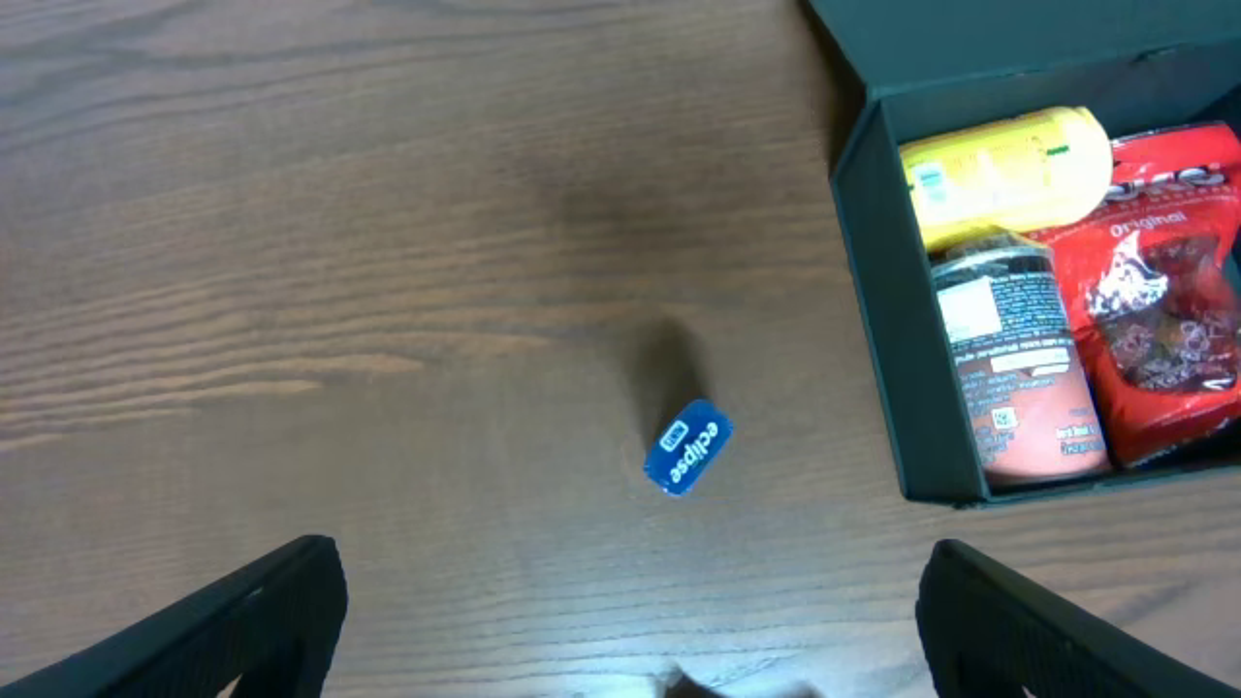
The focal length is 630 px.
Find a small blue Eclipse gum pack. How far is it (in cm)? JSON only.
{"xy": [691, 443], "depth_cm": 25.7}
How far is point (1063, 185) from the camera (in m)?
0.29
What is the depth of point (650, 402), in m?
0.34
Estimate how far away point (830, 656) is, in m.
0.31
